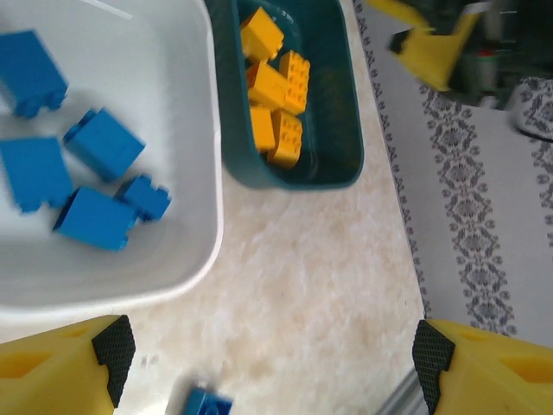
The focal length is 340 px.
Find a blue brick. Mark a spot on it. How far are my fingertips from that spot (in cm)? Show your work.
Where the fingertips would meet: pixel (273, 334), depth ≈ 9.4 cm
Blue brick: pixel (98, 140), depth ≈ 23.1 cm
Forward = object depth - fingertip depth = 23.1 - 9.4 = 13.7 cm
Right of the fingertips ≈ -11.8 cm
Down from the fingertips ≈ -8.2 cm
Straight-line distance = sqrt(forward^2 + right^2 + down^2) = sqrt(13.7^2 + (-11.8)^2 + (-8.2)^2) = 19.9 cm
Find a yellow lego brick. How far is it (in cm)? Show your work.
Pixel: (262, 36)
Edges: (244, 22), (276, 56)
Span in pixels = sqrt((276 - 244)^2 + (56 - 22)^2) = 47 px
True span ≈ 4.6 cm
Depth = focal length * true span / span in pixels = 340 * 4.6 / 47 = 33.3 cm
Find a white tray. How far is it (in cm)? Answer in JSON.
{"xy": [135, 58], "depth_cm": 28.5}
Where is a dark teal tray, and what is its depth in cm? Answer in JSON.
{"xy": [312, 25], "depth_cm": 41.2}
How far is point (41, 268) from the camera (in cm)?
22.8
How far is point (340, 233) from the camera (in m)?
0.444
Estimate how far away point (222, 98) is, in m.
0.316
